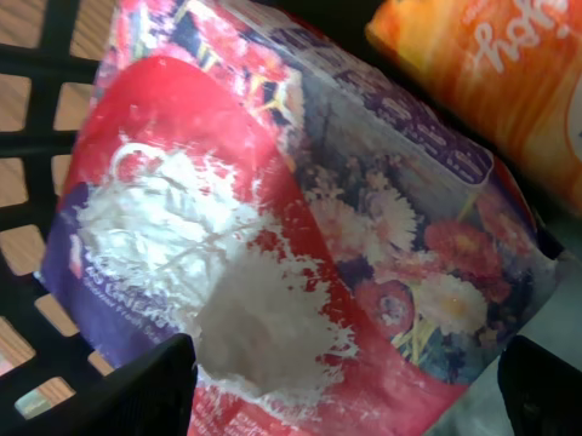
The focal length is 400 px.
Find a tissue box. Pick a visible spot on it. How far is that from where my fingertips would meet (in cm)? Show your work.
Where the fingertips would meet: at (340, 357), depth ≈ 9.5 cm
Tissue box: at (317, 218), depth ≈ 9.6 cm
Ahead = object depth − fingertip depth = 9.6 − 9.5 = 0.1 cm
Right of the fingertips ≈ -0.6 cm
Down from the fingertips ≈ -3.4 cm
Total distance = √(ahead² + right² + down²) = √(0.1² + (-0.6)² + (-3.4)²) = 3.5 cm
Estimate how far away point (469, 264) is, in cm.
9.0
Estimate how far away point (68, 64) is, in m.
0.153
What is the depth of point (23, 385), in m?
0.152
